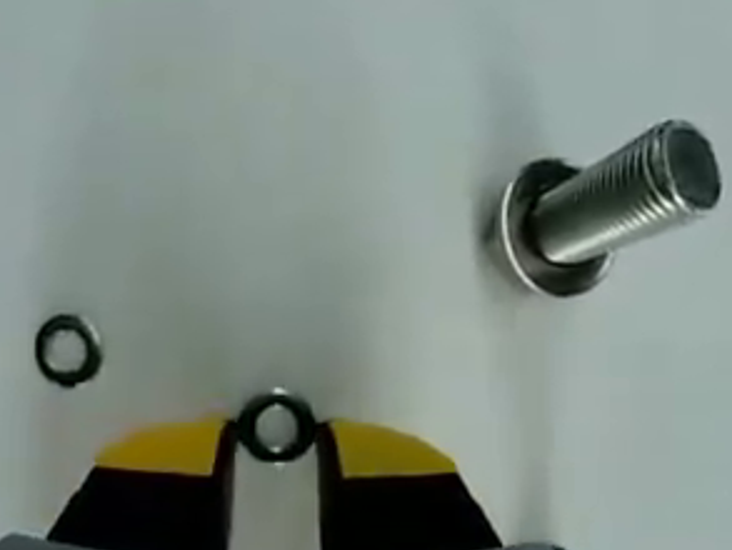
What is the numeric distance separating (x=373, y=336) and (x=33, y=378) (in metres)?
0.09

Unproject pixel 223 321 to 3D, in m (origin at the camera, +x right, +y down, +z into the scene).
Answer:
(-0.035, 0.012, 0.128)

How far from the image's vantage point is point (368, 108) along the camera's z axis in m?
0.14

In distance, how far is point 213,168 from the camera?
5.21 inches

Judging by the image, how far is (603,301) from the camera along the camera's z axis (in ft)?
0.49

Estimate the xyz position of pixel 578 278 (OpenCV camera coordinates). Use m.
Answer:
(0.055, 0.002, 0.130)

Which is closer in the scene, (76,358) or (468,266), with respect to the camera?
(76,358)

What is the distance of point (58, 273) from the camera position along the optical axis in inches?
4.75

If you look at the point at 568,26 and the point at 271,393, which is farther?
the point at 568,26

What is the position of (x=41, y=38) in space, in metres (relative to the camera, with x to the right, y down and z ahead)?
(-0.096, -0.070, 0.126)

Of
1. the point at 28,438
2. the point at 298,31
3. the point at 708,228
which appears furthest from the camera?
the point at 708,228

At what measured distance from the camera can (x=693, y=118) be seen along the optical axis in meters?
0.17

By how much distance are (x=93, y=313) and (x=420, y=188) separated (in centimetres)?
9.2

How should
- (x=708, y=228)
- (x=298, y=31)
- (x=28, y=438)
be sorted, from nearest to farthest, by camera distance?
(x=28, y=438)
(x=298, y=31)
(x=708, y=228)

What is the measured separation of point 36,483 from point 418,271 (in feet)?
0.38

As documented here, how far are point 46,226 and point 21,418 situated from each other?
5.3cm

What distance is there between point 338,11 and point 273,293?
0.09m

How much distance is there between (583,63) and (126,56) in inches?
5.81

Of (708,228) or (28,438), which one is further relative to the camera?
(708,228)

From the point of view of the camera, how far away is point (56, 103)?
12.5 centimetres

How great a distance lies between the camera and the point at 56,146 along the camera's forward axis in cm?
12.4

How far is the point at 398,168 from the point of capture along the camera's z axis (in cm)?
14.2

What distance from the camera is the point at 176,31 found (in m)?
0.14
